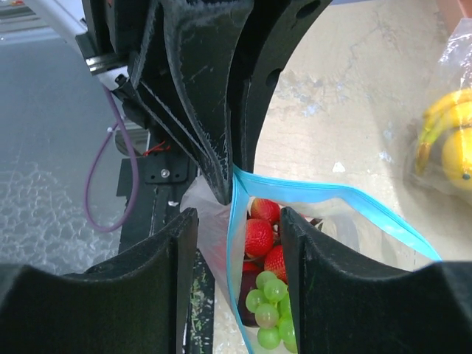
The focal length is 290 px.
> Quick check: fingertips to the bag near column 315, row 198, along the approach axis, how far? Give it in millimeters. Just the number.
13
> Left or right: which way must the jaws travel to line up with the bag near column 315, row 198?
right
